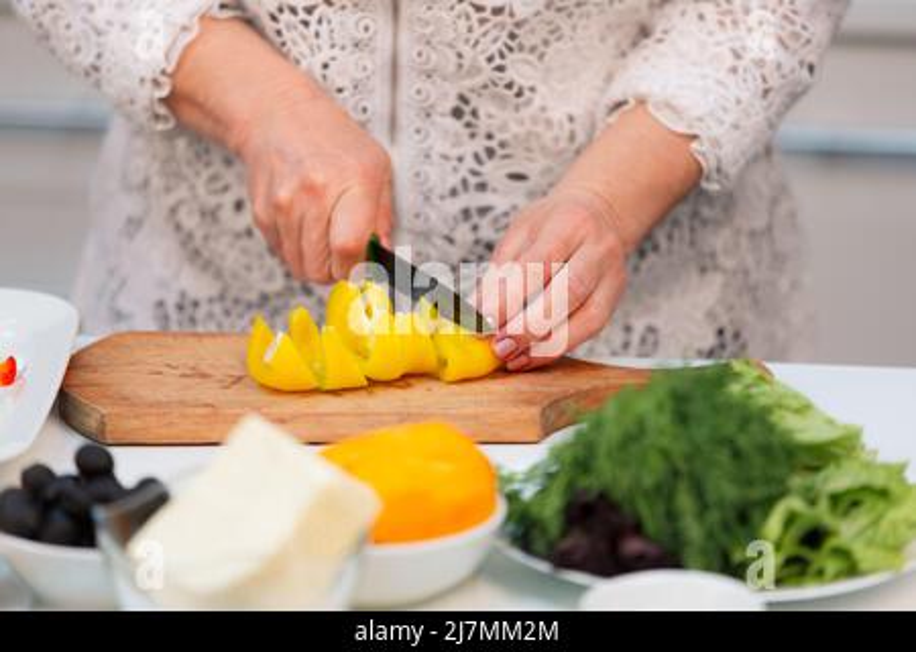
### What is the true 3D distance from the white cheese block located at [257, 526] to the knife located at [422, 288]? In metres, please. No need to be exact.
Approximately 0.6 m

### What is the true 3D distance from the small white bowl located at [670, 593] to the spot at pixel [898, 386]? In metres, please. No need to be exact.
Approximately 0.6 m

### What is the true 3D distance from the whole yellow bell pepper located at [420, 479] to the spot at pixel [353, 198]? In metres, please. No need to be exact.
Approximately 0.5 m

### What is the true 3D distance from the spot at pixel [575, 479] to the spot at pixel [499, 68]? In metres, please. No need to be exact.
Approximately 0.6 m

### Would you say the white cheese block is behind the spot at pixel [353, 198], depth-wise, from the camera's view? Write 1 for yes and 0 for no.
0

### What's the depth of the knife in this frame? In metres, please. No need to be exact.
Approximately 1.7 m

